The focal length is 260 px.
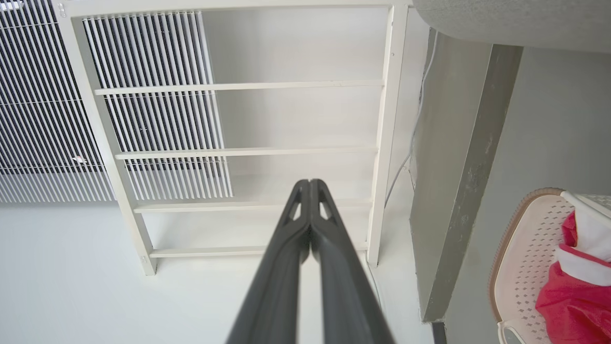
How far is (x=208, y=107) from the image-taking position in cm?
85.0

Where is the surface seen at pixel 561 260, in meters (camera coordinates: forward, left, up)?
(0.398, -0.415, -0.144)

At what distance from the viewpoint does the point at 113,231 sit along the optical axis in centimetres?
108.7

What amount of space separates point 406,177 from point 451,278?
42.4 centimetres

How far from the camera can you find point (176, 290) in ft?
3.318

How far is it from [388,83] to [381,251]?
0.640m

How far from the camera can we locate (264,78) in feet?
3.069

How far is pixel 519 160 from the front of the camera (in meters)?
0.570

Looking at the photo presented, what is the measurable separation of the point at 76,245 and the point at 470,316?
1535mm

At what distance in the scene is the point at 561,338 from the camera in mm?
388

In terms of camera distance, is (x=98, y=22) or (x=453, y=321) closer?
(x=98, y=22)

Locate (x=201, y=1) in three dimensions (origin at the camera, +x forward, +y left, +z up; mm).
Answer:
(612, 259, 428)

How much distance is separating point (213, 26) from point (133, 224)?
0.771 meters

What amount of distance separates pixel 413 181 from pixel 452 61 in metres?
0.486

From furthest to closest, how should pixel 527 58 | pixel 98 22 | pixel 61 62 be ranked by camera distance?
pixel 61 62 → pixel 98 22 → pixel 527 58

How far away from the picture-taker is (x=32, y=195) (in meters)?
1.115

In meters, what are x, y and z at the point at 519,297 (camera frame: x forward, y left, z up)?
(0.470, -0.404, -0.238)

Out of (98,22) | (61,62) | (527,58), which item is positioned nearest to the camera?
(527,58)

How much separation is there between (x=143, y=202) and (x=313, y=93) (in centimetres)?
81.0

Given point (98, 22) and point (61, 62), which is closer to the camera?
point (98, 22)

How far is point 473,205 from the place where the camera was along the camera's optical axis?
71.1 centimetres

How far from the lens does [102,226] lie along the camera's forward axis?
109.2cm
